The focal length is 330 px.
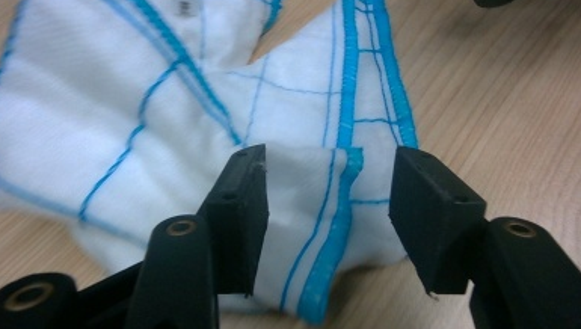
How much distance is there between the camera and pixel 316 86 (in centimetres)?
15.4

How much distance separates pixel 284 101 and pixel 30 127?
102 millimetres

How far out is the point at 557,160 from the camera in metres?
0.13

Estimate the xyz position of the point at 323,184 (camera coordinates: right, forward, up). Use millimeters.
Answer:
(13, 131, -8)

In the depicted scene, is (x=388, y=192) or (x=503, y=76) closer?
(x=388, y=192)

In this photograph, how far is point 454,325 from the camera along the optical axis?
0.11m

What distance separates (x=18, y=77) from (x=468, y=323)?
0.19 meters

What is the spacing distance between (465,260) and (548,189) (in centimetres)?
8.5

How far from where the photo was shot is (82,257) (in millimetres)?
145

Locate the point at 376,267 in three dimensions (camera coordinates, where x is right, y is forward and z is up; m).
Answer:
(0.033, 0.125, -0.040)

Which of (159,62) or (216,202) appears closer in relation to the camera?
(216,202)

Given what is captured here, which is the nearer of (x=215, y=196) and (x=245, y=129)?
(x=215, y=196)

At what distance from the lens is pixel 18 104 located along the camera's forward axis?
127 millimetres

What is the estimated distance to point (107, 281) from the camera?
0.214 ft

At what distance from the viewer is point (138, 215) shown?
128mm

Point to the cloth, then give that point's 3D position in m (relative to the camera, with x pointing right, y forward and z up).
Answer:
(313, 207), at (0.009, 0.125, -0.016)

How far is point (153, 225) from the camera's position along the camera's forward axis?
120 mm

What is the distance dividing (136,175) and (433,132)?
13.1cm
